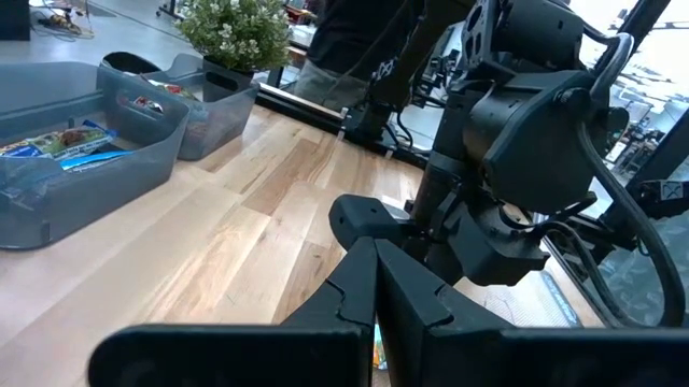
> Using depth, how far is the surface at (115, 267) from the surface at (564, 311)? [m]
Approximately 0.506 m.
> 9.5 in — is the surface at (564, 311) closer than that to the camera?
No.
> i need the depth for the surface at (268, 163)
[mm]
Looks like 516 mm.
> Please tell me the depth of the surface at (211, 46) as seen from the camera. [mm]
It's 542 mm away.
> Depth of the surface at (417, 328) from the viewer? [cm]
6.3 cm, roughly.
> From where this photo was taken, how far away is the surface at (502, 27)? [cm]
I'd say 23.7 cm.
